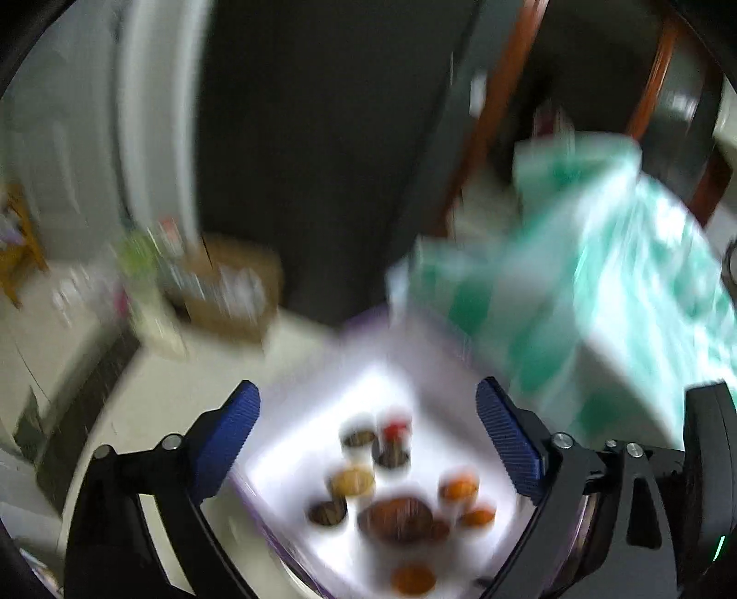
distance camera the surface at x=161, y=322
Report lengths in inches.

27.8 inches

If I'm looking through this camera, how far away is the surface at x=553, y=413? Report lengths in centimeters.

21.7 centimeters

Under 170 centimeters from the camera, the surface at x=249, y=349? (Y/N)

Y

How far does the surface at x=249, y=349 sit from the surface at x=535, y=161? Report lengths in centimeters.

84.5 centimeters

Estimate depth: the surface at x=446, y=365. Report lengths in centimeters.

31.6 centimeters

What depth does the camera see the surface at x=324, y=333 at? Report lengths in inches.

35.9 inches

